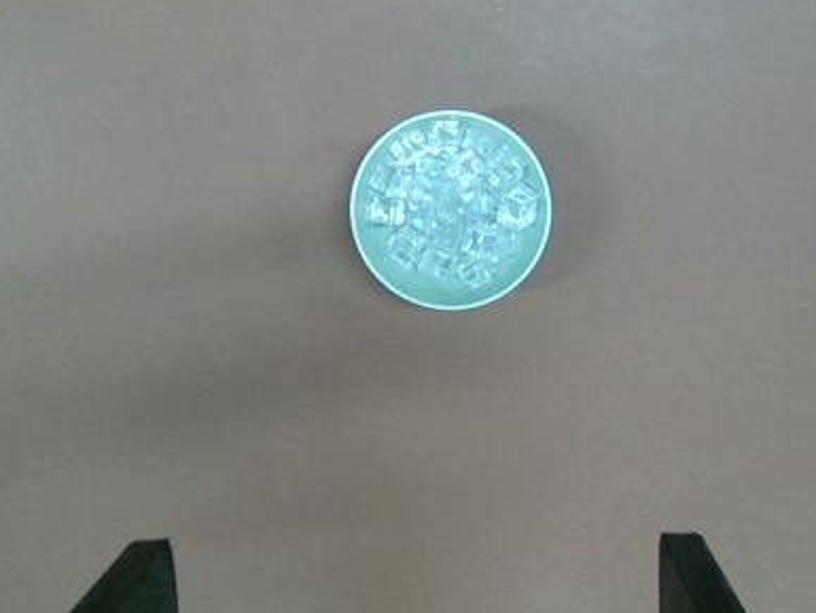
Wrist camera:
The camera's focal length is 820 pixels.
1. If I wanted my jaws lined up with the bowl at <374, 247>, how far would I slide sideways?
2.1 in to the left
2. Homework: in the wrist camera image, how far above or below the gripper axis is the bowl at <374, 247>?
0.6 in up
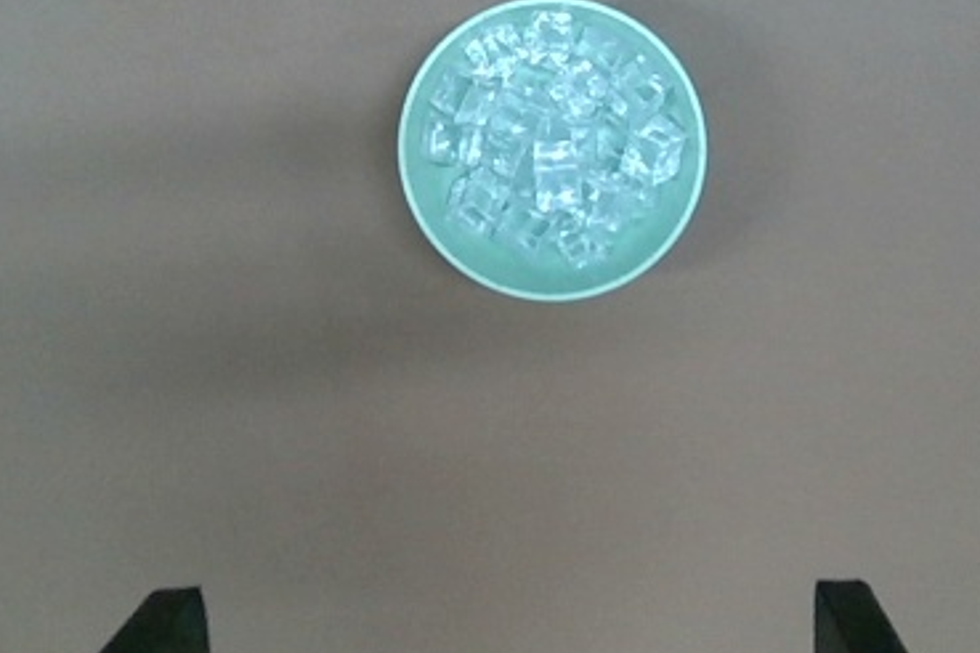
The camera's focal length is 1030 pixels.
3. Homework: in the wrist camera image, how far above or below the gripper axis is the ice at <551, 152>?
2.3 in up
